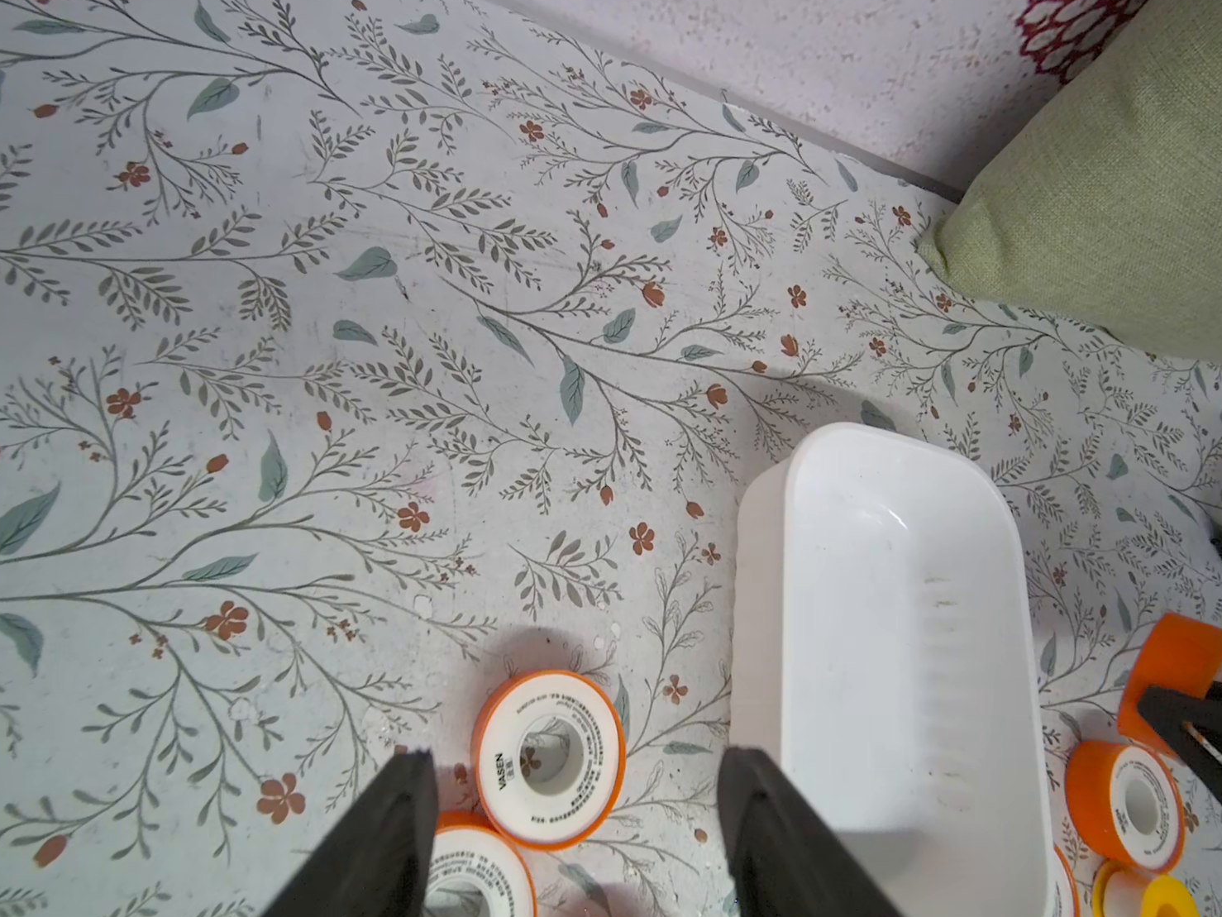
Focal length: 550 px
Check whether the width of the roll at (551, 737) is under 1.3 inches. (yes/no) no
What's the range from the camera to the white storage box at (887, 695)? approx. 13.2 inches
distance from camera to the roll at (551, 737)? approx. 10.5 inches
